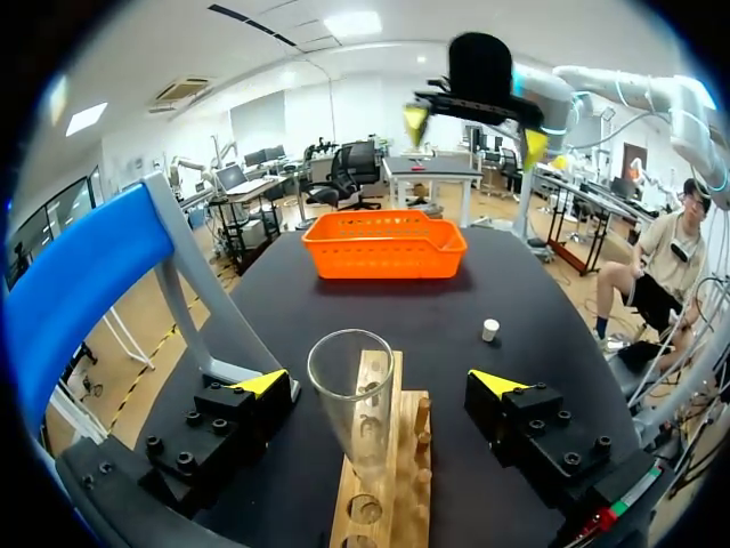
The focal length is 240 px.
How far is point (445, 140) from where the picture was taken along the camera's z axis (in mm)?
4263

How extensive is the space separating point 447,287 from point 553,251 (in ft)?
8.033

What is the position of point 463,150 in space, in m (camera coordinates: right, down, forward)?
(1.829, -2.853, 4.303)

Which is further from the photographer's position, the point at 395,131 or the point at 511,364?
the point at 395,131

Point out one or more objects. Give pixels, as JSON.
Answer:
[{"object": "test tube", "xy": [351, 394]}]

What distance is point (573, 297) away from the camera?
147.1 cm

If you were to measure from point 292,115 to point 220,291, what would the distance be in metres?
5.776

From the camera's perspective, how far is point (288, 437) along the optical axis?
21.3 centimetres

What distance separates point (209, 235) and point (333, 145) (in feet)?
9.068

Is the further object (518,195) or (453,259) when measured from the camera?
(518,195)

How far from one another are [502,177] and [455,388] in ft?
16.500

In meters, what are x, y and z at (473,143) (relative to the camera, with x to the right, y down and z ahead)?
(1.936, -2.837, 3.954)

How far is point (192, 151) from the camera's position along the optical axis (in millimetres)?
3470

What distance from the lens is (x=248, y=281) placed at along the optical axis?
473 mm

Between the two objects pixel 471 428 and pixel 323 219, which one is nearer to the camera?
pixel 471 428

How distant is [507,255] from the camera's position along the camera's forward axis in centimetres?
50.7

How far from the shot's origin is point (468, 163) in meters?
4.266

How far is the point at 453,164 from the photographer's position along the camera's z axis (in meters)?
1.923
